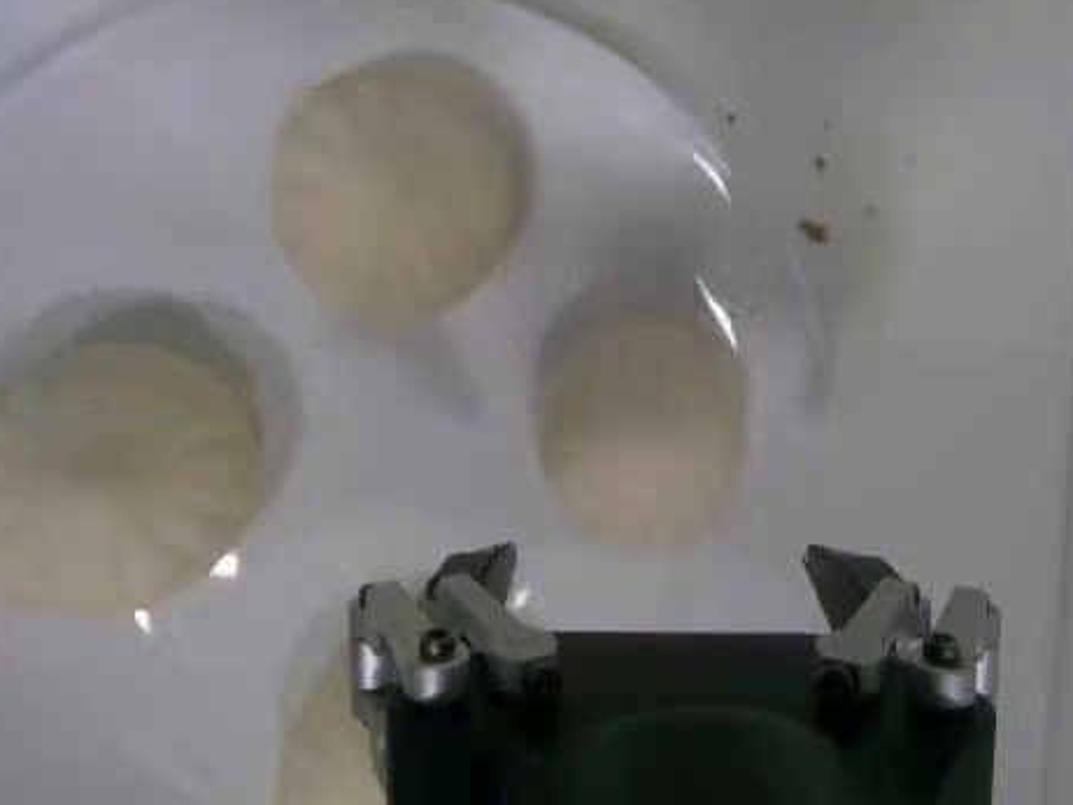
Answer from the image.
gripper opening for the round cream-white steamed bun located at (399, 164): 0.087 m
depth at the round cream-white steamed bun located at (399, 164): 0.255 m
